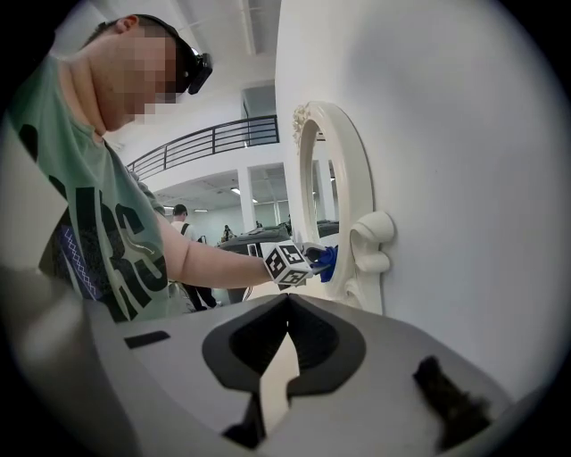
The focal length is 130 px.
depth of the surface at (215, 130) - 104.5 in
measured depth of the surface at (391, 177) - 6.1 in
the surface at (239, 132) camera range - 106.8 in
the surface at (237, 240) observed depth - 46.5 in
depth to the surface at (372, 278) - 7.8 in
